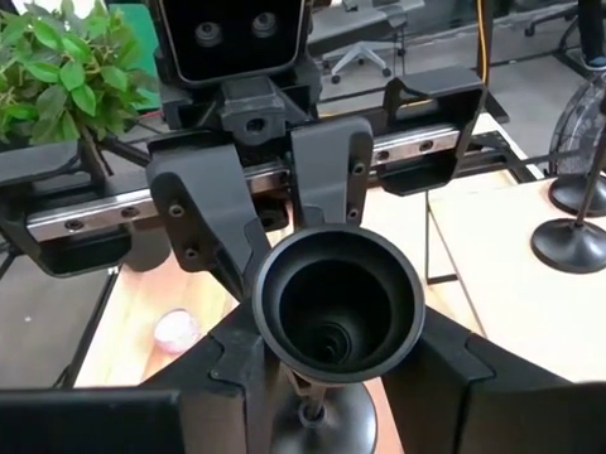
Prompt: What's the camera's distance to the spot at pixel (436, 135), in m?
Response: 0.166 meters

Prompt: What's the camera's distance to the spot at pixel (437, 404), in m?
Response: 0.069 meters

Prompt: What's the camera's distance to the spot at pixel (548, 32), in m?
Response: 3.073 meters

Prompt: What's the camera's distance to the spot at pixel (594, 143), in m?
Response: 1.493 meters

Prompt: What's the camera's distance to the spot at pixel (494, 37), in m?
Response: 3.211 meters

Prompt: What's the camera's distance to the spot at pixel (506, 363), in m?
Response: 0.064 meters

